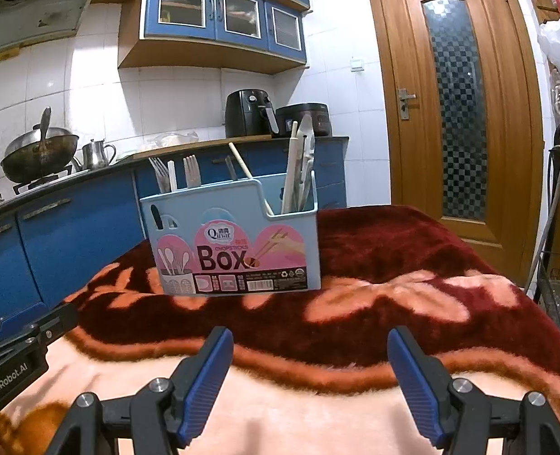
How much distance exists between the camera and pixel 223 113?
5.014 ft

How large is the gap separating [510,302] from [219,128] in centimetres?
160.0

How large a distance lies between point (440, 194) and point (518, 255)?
1.850 ft

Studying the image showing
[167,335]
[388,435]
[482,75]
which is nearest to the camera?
[388,435]

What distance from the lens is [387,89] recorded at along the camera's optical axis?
1328 mm

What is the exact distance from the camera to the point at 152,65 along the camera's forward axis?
1.145 metres

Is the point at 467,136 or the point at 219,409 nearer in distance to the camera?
the point at 219,409

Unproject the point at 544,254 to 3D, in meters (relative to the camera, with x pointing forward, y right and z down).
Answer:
(0.362, 0.522, 0.035)

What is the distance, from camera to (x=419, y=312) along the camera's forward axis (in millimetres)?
197

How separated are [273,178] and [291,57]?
59.64 inches

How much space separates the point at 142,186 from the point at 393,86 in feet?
4.354

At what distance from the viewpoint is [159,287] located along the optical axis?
0.350 metres

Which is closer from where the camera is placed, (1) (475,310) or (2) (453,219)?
(1) (475,310)

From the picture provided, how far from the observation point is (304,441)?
109 millimetres

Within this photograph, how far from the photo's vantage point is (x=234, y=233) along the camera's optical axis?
26.4 centimetres

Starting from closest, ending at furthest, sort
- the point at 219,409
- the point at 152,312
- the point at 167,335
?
the point at 219,409, the point at 167,335, the point at 152,312

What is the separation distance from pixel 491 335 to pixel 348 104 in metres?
1.614

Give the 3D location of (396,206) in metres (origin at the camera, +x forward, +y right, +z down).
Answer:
(0.515, 0.228, -0.045)

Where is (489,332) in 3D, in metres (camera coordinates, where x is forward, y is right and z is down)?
(0.150, 0.153, 0.074)

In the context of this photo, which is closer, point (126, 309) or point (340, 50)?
point (126, 309)

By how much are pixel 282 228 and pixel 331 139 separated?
4.459 feet

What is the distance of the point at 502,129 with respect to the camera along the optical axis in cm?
98.6

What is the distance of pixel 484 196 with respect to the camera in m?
1.151
